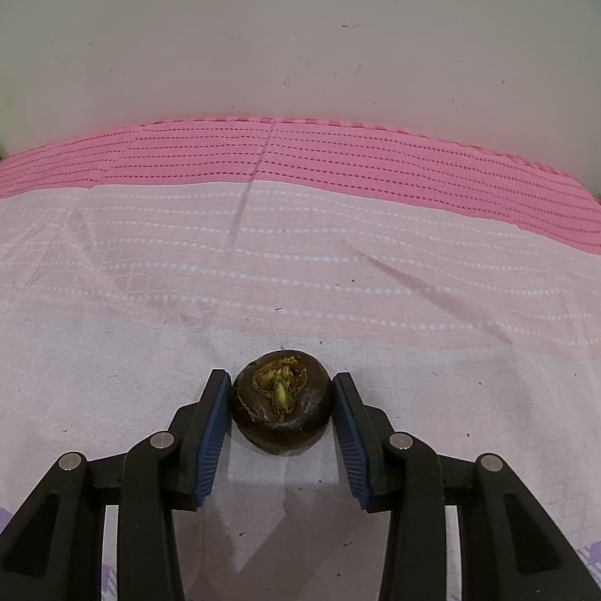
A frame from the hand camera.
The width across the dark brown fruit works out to 3.6 centimeters.
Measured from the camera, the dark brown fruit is 10.2 centimeters away.
